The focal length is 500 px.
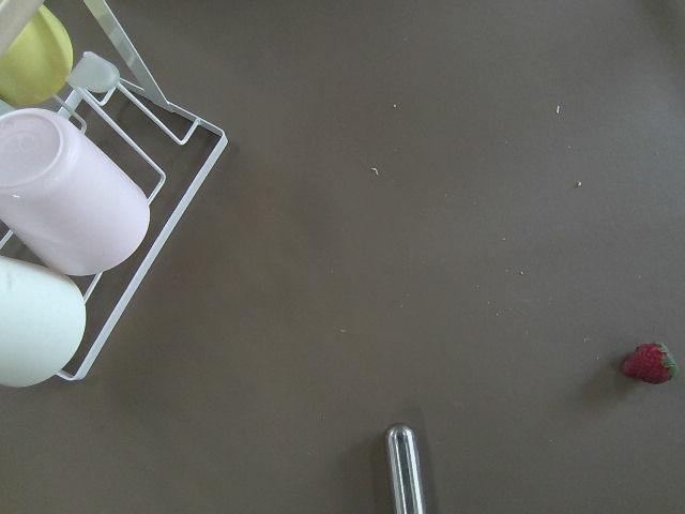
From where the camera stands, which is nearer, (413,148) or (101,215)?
(101,215)

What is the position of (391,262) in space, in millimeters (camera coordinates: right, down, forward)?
(40, 2, 412)

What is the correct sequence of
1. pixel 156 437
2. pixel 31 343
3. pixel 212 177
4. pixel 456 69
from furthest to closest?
pixel 456 69 > pixel 212 177 > pixel 156 437 > pixel 31 343

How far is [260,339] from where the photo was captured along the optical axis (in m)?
0.394

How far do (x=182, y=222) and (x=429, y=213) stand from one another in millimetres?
206

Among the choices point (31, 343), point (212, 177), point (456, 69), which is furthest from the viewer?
point (456, 69)

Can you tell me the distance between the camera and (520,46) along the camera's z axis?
0.458 m

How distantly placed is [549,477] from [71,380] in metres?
0.375

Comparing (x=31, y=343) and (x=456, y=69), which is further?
(x=456, y=69)

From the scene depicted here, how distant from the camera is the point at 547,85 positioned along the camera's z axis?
17.75 inches

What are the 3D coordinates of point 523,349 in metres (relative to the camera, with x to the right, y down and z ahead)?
(0.146, 0.072, 0.402)

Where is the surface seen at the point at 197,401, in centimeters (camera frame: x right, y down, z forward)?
(-11.2, 10.9, 38.3)

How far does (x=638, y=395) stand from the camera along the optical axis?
399 millimetres

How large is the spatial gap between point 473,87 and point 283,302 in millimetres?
256

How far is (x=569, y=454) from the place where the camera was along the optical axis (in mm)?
387

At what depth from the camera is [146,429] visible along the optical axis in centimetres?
37.7

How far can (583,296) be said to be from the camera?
0.413 meters

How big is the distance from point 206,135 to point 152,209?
7.7 cm

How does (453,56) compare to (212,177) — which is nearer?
(212,177)

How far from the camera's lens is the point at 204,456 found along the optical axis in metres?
0.375

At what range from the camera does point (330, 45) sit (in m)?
0.449

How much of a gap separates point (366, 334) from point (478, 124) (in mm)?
210

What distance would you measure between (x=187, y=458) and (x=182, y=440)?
0.046ft
